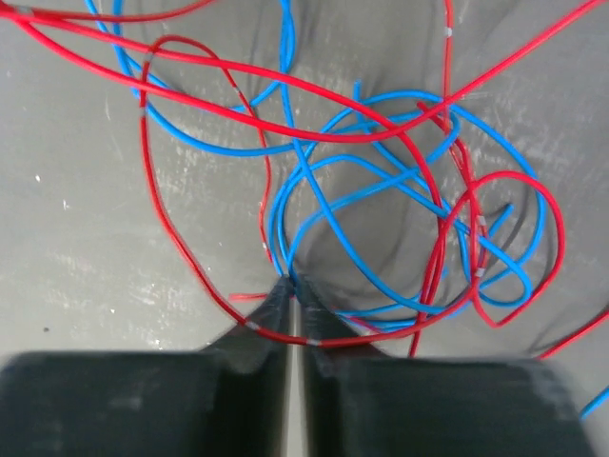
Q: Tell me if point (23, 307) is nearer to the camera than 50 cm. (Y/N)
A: Y
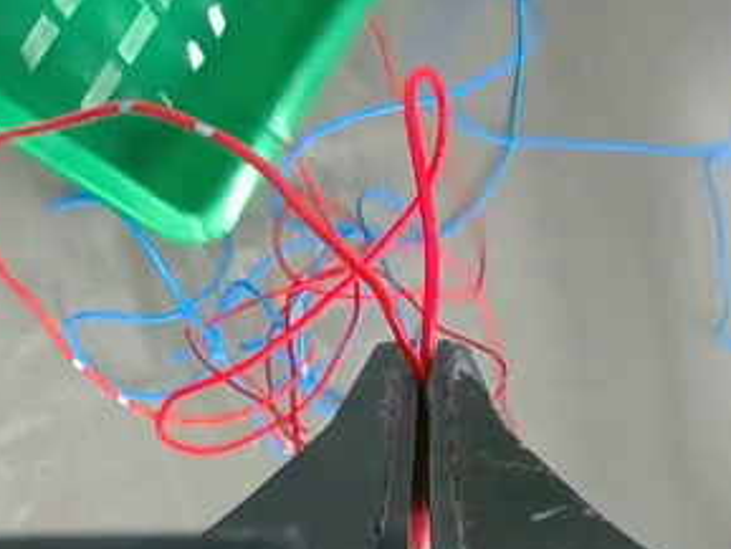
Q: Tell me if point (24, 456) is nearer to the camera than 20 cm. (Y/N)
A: N
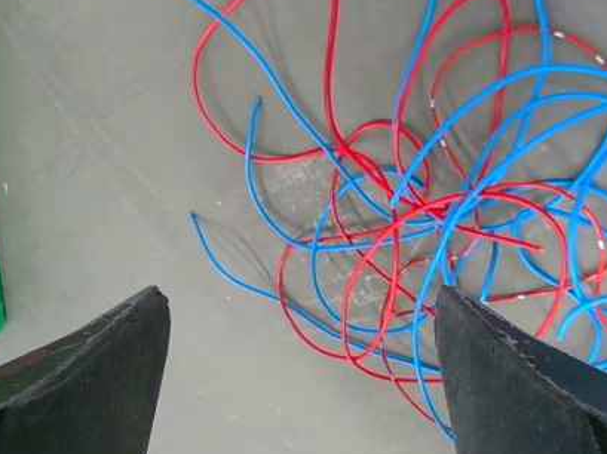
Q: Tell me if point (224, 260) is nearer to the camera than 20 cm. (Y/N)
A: N
